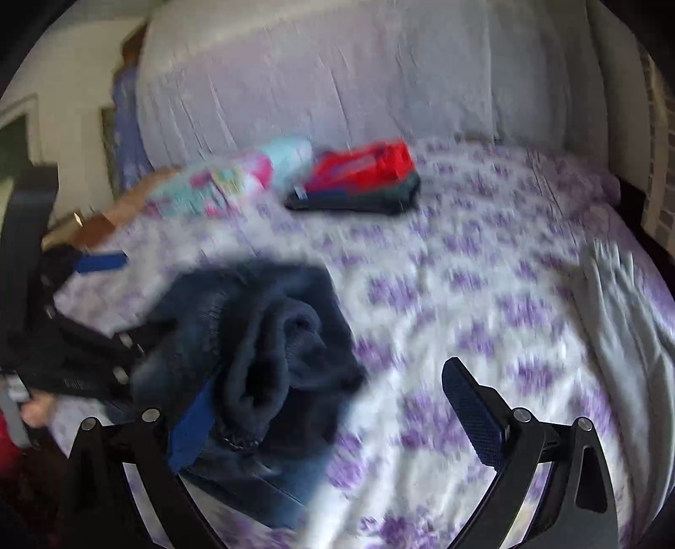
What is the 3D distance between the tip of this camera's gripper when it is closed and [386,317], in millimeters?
142

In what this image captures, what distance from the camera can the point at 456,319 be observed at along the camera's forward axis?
252mm

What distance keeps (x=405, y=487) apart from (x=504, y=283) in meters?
0.269

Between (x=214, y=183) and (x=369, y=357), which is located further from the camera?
(x=214, y=183)

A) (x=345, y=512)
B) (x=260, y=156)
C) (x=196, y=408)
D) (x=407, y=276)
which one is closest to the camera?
(x=196, y=408)

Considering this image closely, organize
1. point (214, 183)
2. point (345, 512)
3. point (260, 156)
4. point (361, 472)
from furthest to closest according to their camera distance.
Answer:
1. point (260, 156)
2. point (214, 183)
3. point (361, 472)
4. point (345, 512)

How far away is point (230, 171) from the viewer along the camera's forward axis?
534 millimetres

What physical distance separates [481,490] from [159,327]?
0.789 ft

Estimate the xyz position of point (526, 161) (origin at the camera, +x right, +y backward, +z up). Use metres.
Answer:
(0.509, -0.507, 0.343)

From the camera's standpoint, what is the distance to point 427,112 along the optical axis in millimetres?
575

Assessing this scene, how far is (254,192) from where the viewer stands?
583 mm

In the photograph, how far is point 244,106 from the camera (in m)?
0.735

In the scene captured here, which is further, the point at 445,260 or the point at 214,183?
the point at 214,183

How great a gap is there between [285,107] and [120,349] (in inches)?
35.10

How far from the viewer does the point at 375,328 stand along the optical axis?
0.253 meters

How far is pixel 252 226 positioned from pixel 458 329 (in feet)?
1.371

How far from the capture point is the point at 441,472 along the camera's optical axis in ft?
0.445

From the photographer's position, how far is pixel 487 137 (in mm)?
547

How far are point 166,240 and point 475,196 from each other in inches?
27.76

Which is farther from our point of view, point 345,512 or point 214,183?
point 214,183

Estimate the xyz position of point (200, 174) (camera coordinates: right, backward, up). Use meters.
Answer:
(-0.346, -0.538, 0.282)

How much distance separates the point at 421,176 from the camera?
0.590m

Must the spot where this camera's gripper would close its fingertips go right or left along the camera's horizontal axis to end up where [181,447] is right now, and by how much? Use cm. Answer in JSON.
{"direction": "left", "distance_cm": 5.0}

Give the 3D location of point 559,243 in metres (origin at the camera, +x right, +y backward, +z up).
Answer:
(0.423, -0.362, 0.087)

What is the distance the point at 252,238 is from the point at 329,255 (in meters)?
0.166

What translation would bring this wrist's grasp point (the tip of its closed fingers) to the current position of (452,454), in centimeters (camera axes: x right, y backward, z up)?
(8.0, -1.5, -8.1)

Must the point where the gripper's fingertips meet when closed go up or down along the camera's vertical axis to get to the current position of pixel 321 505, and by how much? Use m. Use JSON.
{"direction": "down", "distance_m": 0.103}
